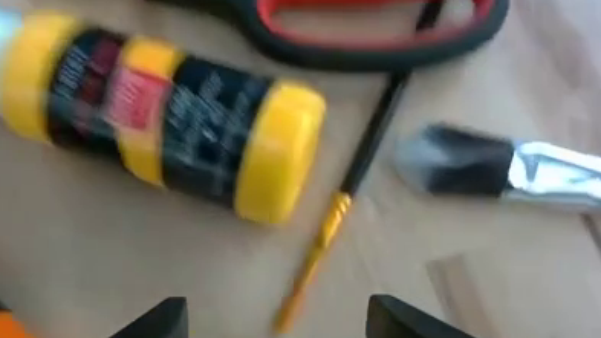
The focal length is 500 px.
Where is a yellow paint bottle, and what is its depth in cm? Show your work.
Location: (208, 127)
Edge pixels: (100, 153), (136, 37)
Apparent size = sqrt((136 - 100)**2 + (153 - 37)**2) = 121 px
Actual size ~ 2.8 cm
Depth = focal length * actual size / apparent size = 500 * 2.8 / 121 = 11.6 cm
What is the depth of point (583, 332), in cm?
12.4
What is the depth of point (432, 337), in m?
0.087
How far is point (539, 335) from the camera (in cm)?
12.4
